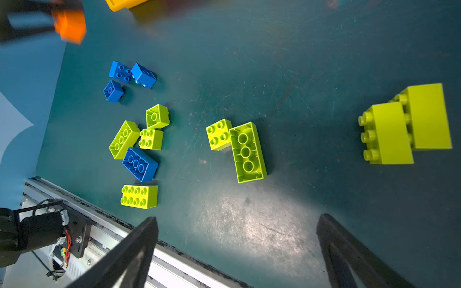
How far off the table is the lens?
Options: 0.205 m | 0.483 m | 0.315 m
0.205 m
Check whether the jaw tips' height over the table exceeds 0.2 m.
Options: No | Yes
No
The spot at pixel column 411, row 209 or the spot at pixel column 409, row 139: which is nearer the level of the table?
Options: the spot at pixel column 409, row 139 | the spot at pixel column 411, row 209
the spot at pixel column 411, row 209
